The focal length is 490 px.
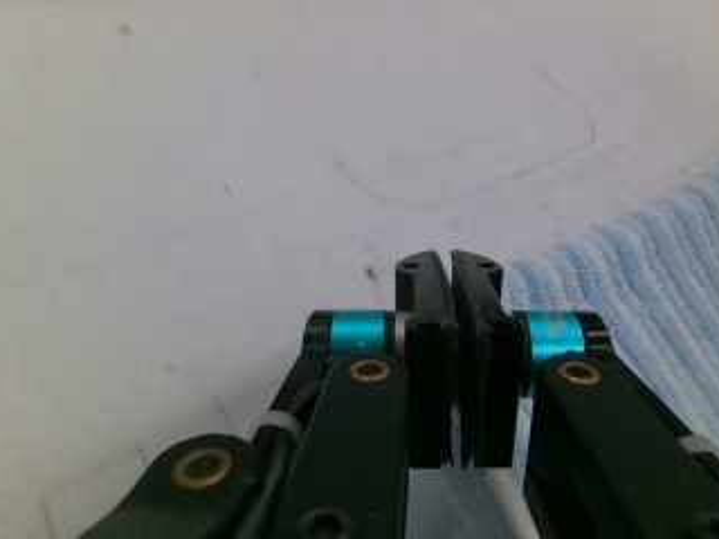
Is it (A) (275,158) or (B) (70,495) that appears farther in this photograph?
(A) (275,158)

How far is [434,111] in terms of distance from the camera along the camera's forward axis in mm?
218

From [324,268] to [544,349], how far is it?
8.9 cm

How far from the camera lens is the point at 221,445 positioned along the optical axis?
5.9 centimetres

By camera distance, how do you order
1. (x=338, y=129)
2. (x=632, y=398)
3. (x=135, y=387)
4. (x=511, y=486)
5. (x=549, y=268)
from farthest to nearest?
(x=338, y=129) → (x=549, y=268) → (x=135, y=387) → (x=511, y=486) → (x=632, y=398)

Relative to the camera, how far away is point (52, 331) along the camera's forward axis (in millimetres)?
129

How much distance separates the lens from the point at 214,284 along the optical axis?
145 mm

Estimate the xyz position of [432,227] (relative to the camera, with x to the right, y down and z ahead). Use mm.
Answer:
(27, -15, 174)

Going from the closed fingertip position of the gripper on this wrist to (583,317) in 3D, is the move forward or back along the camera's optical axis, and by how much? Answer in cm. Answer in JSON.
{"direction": "back", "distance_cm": 3.0}

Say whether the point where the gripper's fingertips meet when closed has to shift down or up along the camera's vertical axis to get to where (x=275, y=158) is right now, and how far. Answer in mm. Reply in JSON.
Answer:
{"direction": "up", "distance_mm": 47}

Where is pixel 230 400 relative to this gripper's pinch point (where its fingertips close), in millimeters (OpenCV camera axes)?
(-51, 27, 15)

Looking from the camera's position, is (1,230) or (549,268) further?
(549,268)

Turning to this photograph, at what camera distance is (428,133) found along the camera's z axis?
206 millimetres

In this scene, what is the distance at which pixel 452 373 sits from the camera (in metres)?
0.085

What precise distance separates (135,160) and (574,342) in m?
0.151

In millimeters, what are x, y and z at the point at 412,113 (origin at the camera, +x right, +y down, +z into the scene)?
(24, -69, 213)

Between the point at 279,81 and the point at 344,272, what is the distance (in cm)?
10.1

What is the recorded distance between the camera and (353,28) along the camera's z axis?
0.248 metres

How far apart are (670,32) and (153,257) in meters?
0.380

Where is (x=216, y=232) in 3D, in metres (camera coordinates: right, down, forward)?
(-0.045, -0.012, 0.157)

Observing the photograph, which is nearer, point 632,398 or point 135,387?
point 632,398

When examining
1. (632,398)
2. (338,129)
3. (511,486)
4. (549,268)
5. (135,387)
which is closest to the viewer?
(632,398)

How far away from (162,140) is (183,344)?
0.082m

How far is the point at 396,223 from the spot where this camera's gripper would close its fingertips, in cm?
6.5

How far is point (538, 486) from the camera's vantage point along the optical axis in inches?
2.83

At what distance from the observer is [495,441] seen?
81mm

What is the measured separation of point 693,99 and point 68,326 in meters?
0.333
